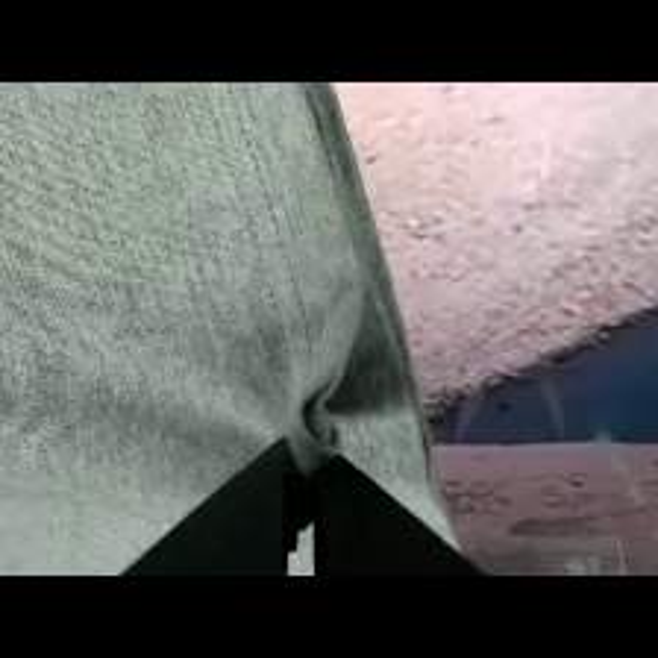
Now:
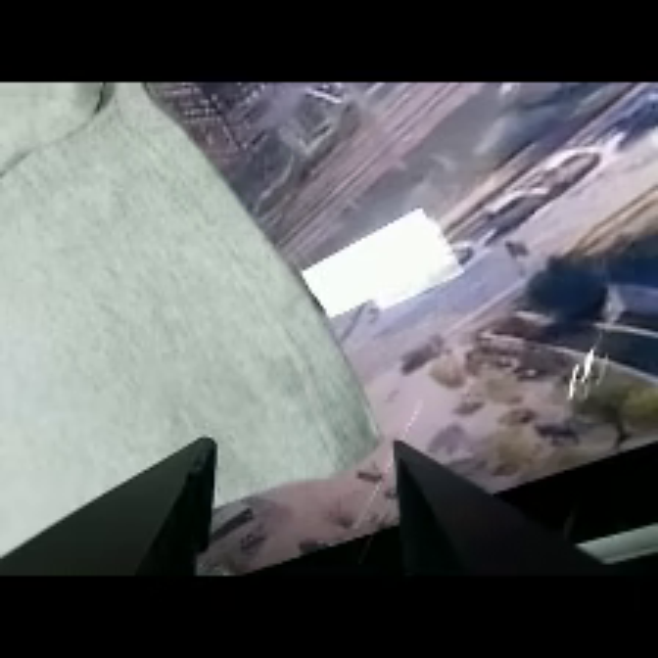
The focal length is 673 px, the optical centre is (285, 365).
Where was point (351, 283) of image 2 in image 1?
out of view
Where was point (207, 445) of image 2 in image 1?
on the gripper
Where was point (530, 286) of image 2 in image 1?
out of view
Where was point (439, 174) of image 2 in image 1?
out of view
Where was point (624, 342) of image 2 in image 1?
out of view
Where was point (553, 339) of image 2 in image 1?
out of view
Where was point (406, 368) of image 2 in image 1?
out of view
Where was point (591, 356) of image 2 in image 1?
out of view
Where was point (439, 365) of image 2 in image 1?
out of view
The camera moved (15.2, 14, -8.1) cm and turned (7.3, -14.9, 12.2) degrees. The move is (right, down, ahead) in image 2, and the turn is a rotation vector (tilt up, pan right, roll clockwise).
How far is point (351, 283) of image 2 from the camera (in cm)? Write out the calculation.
Match in image 1: out of view, so can't triangulate
Depth: about 27.0 cm
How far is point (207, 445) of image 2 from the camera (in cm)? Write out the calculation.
Match in image 1: it moves with the camera, so can't triangulate
Depth: about 15.7 cm
